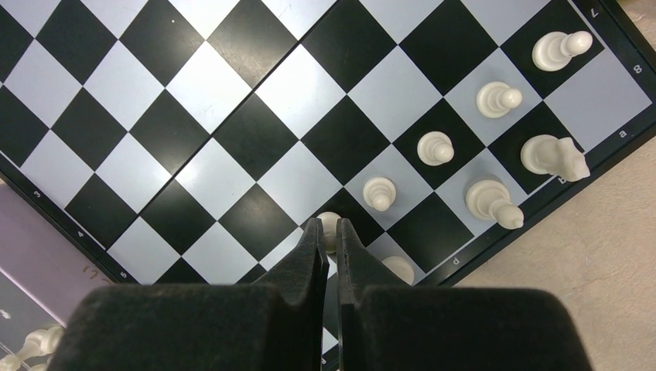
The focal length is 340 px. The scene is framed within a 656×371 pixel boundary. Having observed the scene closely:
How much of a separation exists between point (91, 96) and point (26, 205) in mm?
79

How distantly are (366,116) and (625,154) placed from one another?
0.120m

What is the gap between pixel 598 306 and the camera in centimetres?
18.7

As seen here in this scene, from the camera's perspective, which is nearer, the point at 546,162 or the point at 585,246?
the point at 546,162

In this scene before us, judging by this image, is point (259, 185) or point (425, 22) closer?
point (425, 22)

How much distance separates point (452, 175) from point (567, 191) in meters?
0.055

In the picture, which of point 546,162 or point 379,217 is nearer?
point 546,162

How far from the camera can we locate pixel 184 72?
163mm

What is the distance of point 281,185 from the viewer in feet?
0.561

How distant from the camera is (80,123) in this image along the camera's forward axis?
174mm

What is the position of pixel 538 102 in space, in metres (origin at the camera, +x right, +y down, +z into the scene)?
(0.093, -0.040, 0.151)

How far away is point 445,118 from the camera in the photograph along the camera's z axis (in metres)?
0.156

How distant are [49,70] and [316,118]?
139 millimetres

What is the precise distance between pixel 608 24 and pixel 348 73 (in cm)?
11.2

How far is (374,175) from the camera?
0.165 m

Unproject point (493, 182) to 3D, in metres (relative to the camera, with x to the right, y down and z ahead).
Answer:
(0.074, -0.004, 0.156)

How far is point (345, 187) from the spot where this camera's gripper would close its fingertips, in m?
0.026

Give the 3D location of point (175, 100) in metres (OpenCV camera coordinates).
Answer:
(-0.079, -0.045, 0.166)

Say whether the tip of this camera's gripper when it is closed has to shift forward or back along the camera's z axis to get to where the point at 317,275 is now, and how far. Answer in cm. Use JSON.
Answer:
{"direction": "back", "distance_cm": 6.6}

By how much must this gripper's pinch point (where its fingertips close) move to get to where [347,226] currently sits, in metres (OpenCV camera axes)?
(0.007, -0.001, -0.020)

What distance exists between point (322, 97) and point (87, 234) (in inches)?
6.08

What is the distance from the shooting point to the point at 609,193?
6.80 inches

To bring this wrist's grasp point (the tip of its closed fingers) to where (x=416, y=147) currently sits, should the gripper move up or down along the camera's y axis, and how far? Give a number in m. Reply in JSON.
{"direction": "up", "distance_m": 0.036}

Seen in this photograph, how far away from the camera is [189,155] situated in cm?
17.2

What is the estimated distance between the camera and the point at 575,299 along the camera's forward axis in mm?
188
